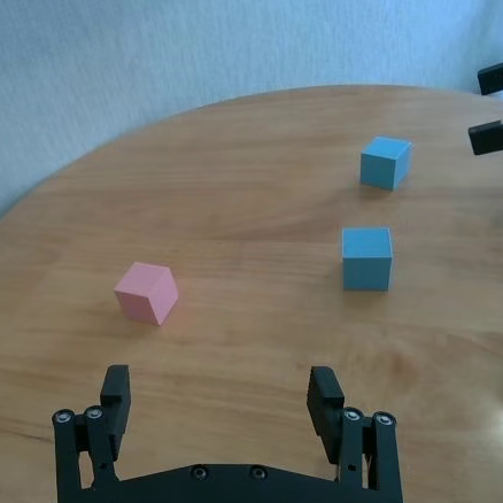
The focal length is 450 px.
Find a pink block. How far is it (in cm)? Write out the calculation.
Pixel: (147, 293)
Edge pixels: (116, 284), (177, 300)
Size in pixels = √((177 − 116)² + (300 − 284)²) = 63 px
Physical size ≈ 4.6 cm
Distance = focal length × physical size ÷ size in pixels = 450 × 4.6 ÷ 63 = 32.9 cm
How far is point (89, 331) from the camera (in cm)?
33.2
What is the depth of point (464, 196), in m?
0.354
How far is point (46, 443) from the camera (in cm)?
26.8
